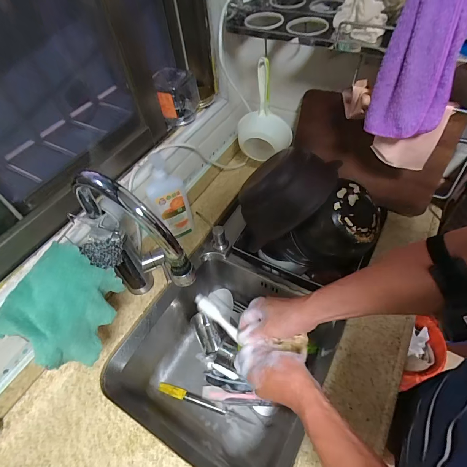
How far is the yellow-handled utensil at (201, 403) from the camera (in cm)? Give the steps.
Edges: (158, 386), (251, 420)
Real size ≈ 23.7 cm
Apparent size = √((251 − 158)² + (420 − 386)²) = 99 px
Focal length ≈ 300 px
Distance from the camera = focal length × real size / apparent size = 300 × 23.7 / 99 = 71.8 cm
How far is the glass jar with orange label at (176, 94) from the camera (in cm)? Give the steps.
Edges: (173, 67), (173, 127)
Real size ≈ 14.3 cm
Apparent size = 127 − 67 = 60 px
Distance from the camera = focal length × real size / apparent size = 300 × 14.3 / 60 = 71.5 cm
